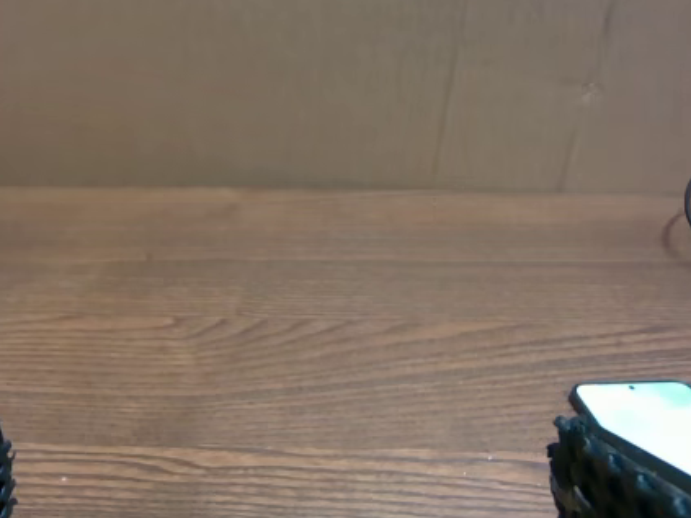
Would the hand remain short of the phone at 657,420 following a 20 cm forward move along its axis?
Nope.
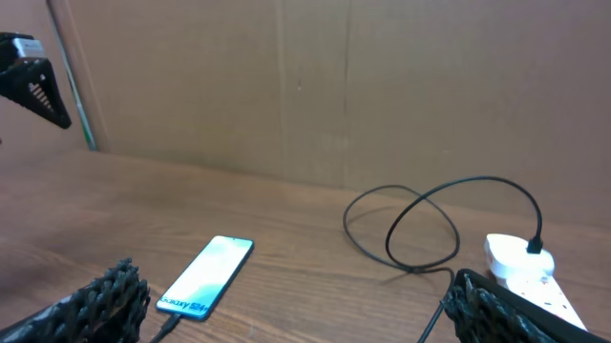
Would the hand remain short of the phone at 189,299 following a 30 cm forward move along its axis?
Nope.
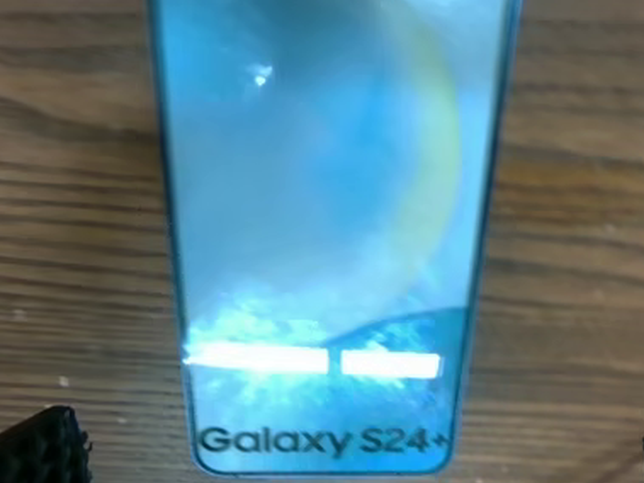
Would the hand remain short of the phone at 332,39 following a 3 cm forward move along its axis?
Yep.
